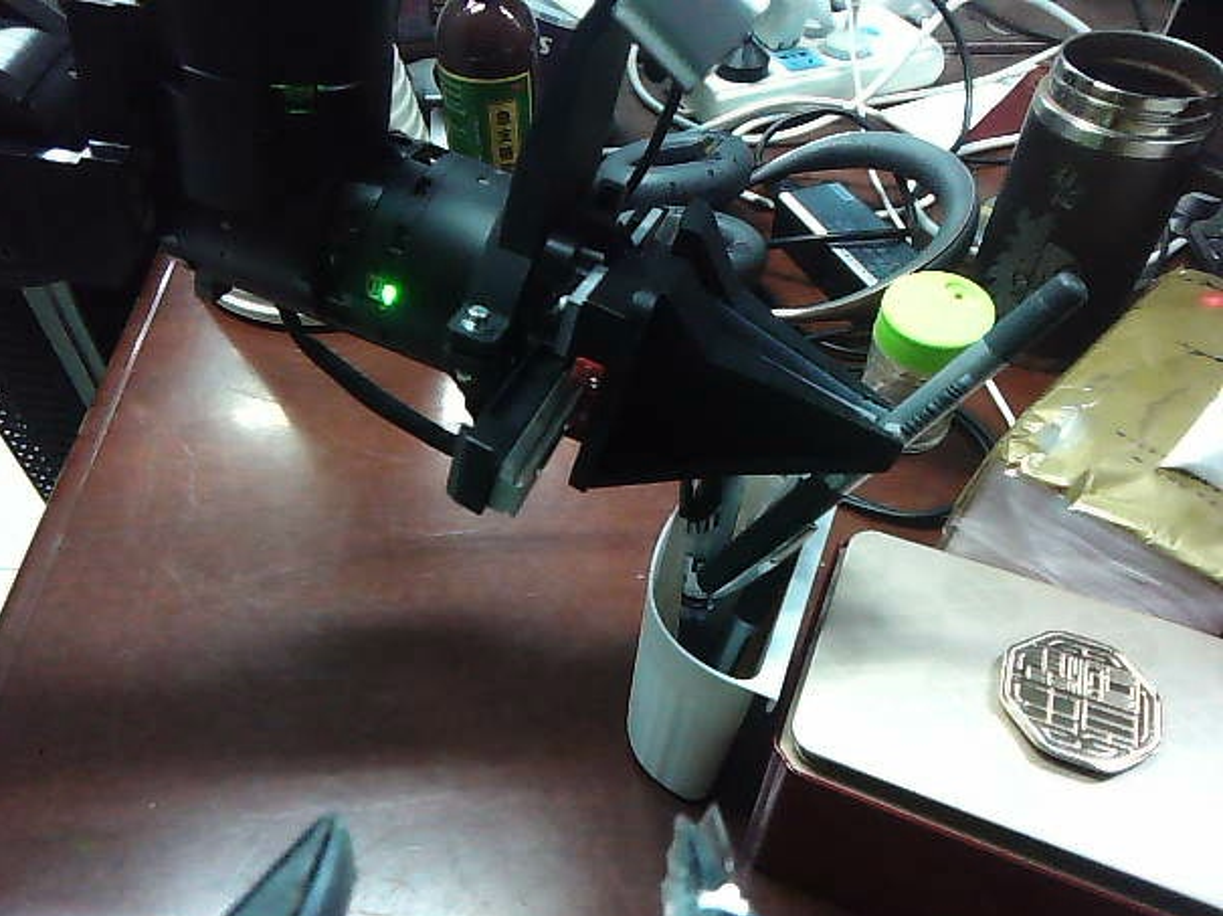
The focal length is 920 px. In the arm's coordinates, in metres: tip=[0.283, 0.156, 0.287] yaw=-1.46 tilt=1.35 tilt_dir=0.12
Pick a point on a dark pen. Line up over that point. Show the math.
Dark pen: pixel (981, 352)
Spot straight below the gripper: below the image
Gap right in the image ≈ 0.103 m
Gap up in the image ≈ 0.147 m
Image right, in the arm's axes = (cos(yaw), sin(yaw)) = (cos(-1.46), sin(-1.46)) = (0.111, -0.994)
Image up, in the arm's axes = (-sin(yaw), cos(yaw)) = (0.994, 0.111)
Move = gap right × image right + gap up × image up = 0.103 × (0.111, -0.994) + 0.147 × (0.994, 0.111) = (0.158, -0.086) m
Target = tip + move = (0.283, 0.156) + (0.158, -0.086) = (0.441, 0.070) m
Length of the move = √(0.158² + (-0.086)²) = 0.180 m
Already lined up (within 0.02 m)? 0.180 ≥ 0.02, so no
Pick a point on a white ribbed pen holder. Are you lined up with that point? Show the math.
White ribbed pen holder: pixel (692, 700)
Spot straight below the gripper: below the image
Gap right in the image ≈ 0.038 m
Gap up in the image ≈ 0.121 m
Image right, in the arm's axes = (cos(yaw), sin(yaw)) = (cos(-1.46), sin(-1.46)) = (0.111, -0.994)
Image up, in the arm's axes = (-sin(yaw), cos(yaw)) = (0.994, 0.111)
Move = gap right × image right + gap up × image up = 0.038 × (0.111, -0.994) + 0.121 × (0.994, 0.111) = (0.124, -0.024) m
Target = tip + move = (0.283, 0.156) + (0.124, -0.024) = (0.407, 0.132) m
Length of the move = √(0.124² + (-0.024)²) = 0.126 m
Lined up (within 0.02 m)? 0.126 ≥ 0.02, so no
